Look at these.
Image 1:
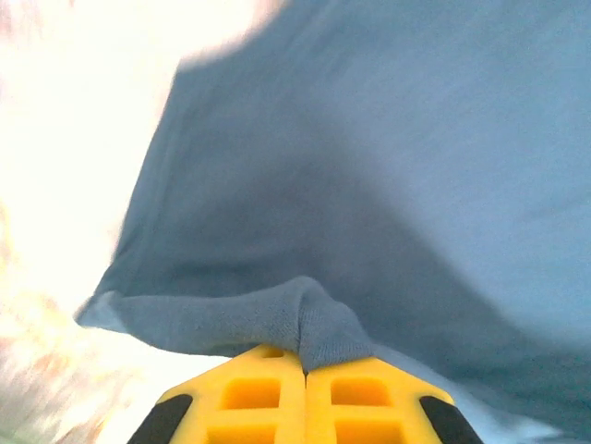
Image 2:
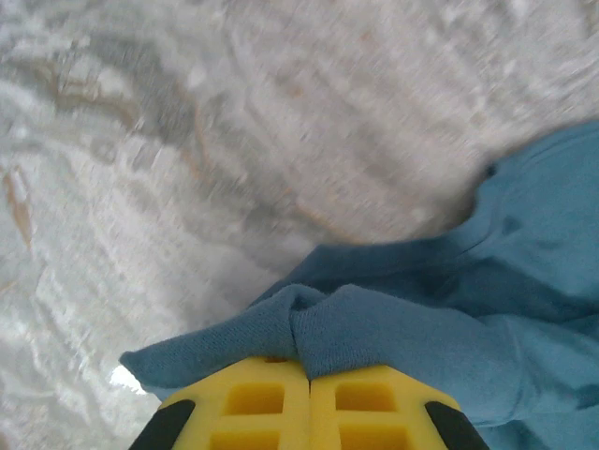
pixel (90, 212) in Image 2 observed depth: 23.5 centimeters
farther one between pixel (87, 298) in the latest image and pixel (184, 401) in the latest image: Pixel (87, 298) in the latest image
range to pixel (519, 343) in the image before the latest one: 23.7 centimeters
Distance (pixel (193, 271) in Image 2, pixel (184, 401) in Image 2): 18.6 centimeters
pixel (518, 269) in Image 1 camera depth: 24.9 centimeters
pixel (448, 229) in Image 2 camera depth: 26.0 centimeters
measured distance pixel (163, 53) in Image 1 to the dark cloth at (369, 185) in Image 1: 15.0 centimeters
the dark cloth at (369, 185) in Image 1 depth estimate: 23.9 centimeters
